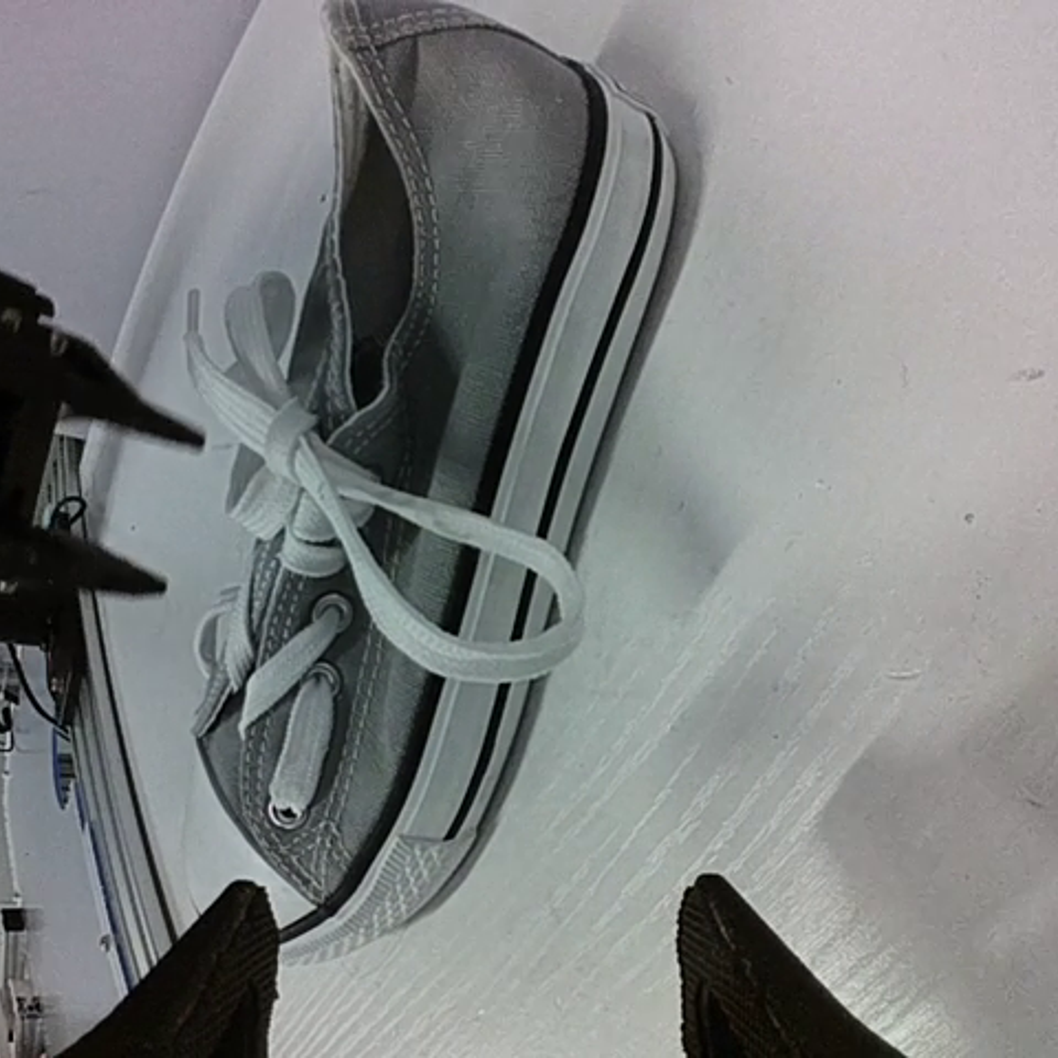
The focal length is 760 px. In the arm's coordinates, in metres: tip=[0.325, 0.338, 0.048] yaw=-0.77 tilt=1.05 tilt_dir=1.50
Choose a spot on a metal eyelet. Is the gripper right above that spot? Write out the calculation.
Metal eyelet: at (333, 605)
Going straight down, the gripper lands at: (699, 858)
Gap right in the picture ≈ -0.069 m
Gap up in the picture ≈ 0.053 m
Picture right, in the arm's axes = (cos(yaw), sin(yaw)) = (cos(-0.77), sin(-0.77)) = (0.718, -0.696)
Picture up, in the arm's axes = (-sin(yaw), cos(yaw)) = (0.696, 0.718)
Move = gap right × picture right + gap up × picture up = -0.069 × (0.718, -0.696) + 0.053 × (0.696, 0.718) = (-0.013, 0.086) m
Target = tip + move = (0.325, 0.338) + (-0.013, 0.086) = (0.312, 0.424) m
Distance to move = √((-0.013)² + 0.086²) = 0.087 m
Lined up (within 0.02 m)? 0.087 ≥ 0.02, so no
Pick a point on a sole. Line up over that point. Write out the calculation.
Sole: at (609, 281)
Going straight down, the gripper lands at: (699, 858)
Gap right in the picture ≈ 0.001 m
Gap up in the picture ≈ 0.108 m
Picture right, in the arm's axes = (cos(yaw), sin(yaw)) = (cos(-0.77), sin(-0.77)) = (0.718, -0.696)
Picture up, in the arm's axes = (-sin(yaw), cos(yaw)) = (0.696, 0.718)
Move = gap right × picture right + gap up × picture up = 0.001 × (0.718, -0.696) + 0.108 × (0.696, 0.718) = (0.076, 0.077) m
Target = tip + move = (0.325, 0.338) + (0.076, 0.077) = (0.401, 0.415) m
Distance to move = √(0.076² + 0.077²) = 0.108 m
Already lined up (within 0.02 m)? 0.108 ≥ 0.02, so no
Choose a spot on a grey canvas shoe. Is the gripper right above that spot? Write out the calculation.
Grey canvas shoe: at (417, 441)
Going straight down, the gripper lands at: (699, 858)
Gap right in the picture ≈ -0.037 m
Gap up in the picture ≈ 0.081 m
Picture right, in the arm's axes = (cos(yaw), sin(yaw)) = (cos(-0.77), sin(-0.77)) = (0.718, -0.696)
Picture up, in the arm's axes = (-sin(yaw), cos(yaw)) = (0.696, 0.718)
Move = gap right × picture right + gap up × picture up = -0.037 × (0.718, -0.696) + 0.081 × (0.696, 0.718) = (0.030, 0.084) m
Target = tip + move = (0.325, 0.338) + (0.030, 0.084) = (0.355, 0.422) m
Distance to move = √(0.030² + 0.084²) = 0.089 m
Lined up (within 0.02 m)? 0.089 ≥ 0.02, so no
